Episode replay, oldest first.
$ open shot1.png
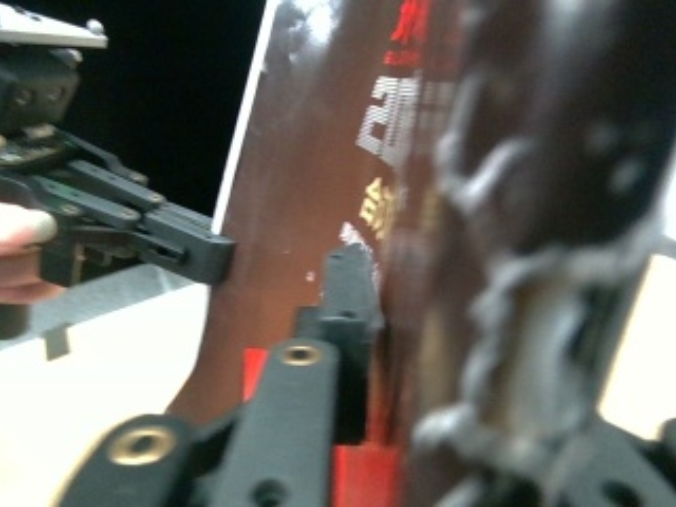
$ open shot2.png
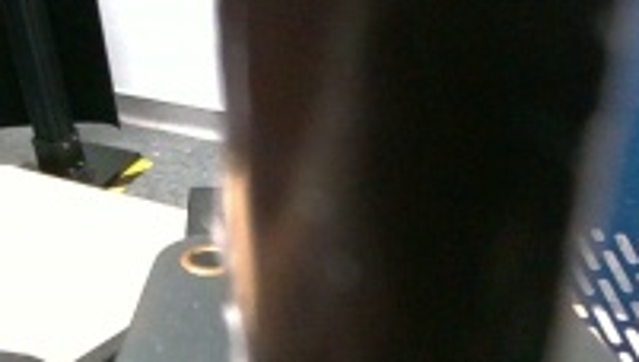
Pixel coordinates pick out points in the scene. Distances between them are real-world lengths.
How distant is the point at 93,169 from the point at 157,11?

about 46.2 centimeters

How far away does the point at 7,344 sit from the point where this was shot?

about 50.4 centimeters

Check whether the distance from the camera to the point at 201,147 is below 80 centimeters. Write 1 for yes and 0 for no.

0

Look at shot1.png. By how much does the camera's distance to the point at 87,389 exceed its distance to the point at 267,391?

about 29.0 centimeters

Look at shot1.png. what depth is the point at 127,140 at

about 117.1 centimeters

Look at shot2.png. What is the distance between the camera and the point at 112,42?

about 190.8 centimeters

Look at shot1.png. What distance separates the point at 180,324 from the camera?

about 41.6 centimeters

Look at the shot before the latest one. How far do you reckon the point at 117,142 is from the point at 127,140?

about 2.6 centimeters

